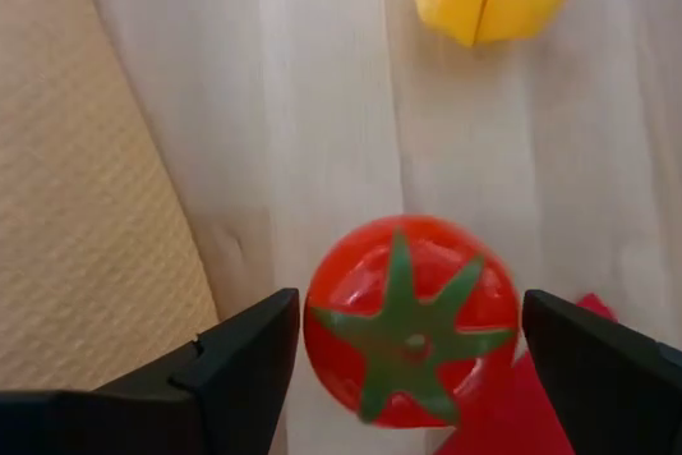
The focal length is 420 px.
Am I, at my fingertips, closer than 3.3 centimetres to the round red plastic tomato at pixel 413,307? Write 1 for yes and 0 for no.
1
